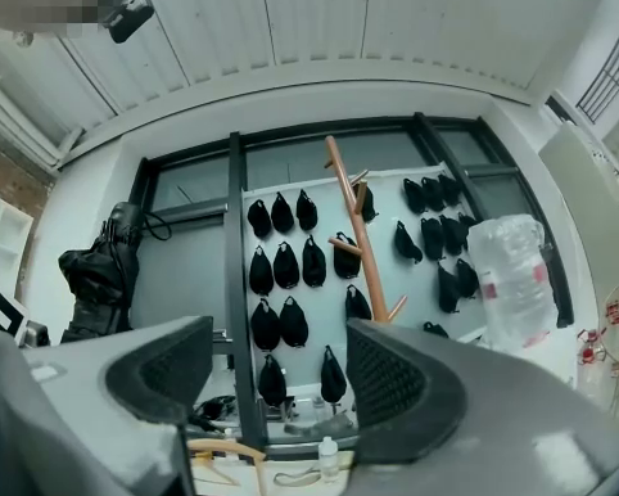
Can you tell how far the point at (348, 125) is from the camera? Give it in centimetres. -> 146.2
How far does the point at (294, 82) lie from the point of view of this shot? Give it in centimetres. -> 112.5
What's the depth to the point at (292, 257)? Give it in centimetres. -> 107.3
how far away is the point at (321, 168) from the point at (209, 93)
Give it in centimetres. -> 105.3
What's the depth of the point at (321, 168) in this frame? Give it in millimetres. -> 1410
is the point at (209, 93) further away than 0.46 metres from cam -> Yep
